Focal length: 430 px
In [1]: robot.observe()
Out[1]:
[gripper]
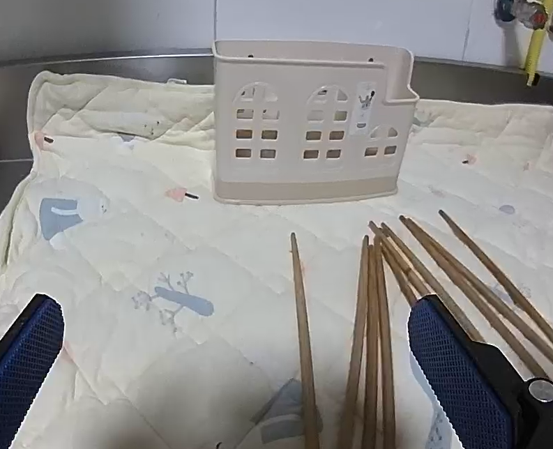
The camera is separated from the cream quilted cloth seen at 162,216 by 15 inches.
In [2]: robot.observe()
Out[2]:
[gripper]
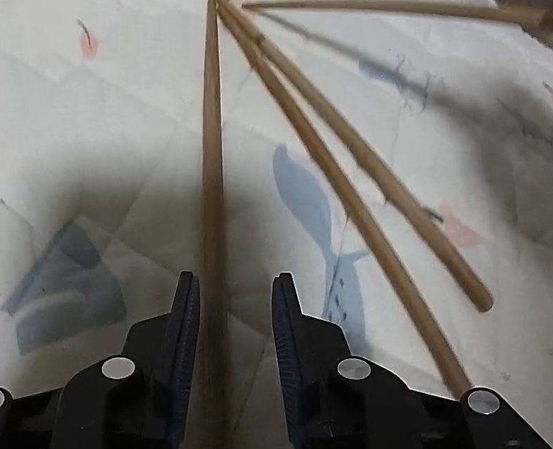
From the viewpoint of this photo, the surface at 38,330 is 5 inches away.
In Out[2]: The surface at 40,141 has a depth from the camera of 6 inches.
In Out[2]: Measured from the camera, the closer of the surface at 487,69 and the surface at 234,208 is the surface at 234,208.
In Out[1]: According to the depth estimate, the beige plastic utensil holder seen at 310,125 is 15 inches from the camera.
